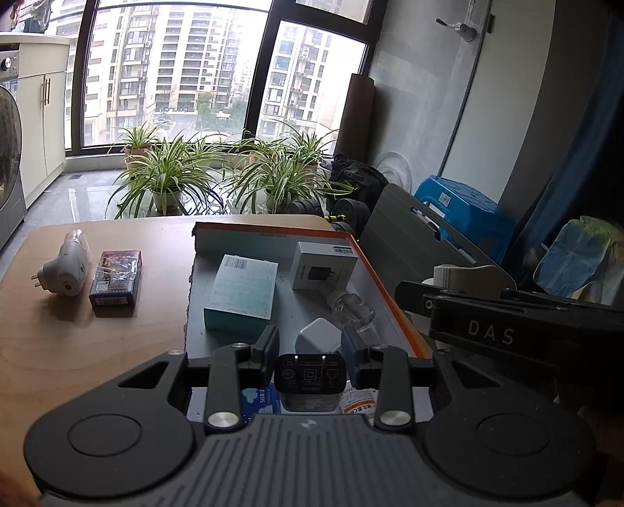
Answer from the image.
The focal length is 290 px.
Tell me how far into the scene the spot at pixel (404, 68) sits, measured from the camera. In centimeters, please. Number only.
138.4
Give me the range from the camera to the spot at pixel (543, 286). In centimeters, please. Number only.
54.5
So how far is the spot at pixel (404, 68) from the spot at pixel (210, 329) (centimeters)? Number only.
179.3
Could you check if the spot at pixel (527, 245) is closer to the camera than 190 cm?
Yes
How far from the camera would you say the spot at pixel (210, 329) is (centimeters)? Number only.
29.3
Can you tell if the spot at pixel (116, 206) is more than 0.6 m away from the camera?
Yes
